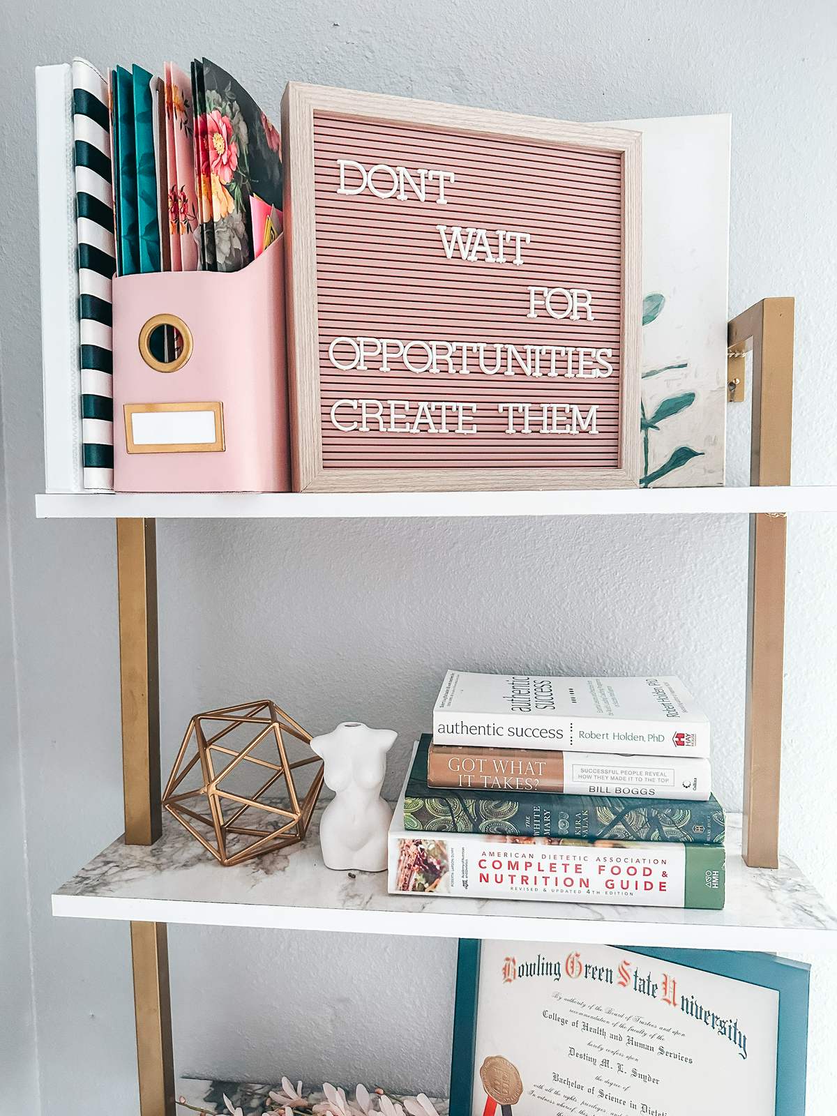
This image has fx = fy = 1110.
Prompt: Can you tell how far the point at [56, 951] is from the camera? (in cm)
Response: 110.2 cm

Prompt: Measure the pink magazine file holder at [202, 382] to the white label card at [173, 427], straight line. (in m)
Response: 0.037 m

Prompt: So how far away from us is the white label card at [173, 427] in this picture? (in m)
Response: 0.743 m

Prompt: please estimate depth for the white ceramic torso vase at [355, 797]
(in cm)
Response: 87.5 cm

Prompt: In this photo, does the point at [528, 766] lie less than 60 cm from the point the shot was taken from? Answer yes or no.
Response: no

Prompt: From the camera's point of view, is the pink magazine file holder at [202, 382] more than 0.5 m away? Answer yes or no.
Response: yes

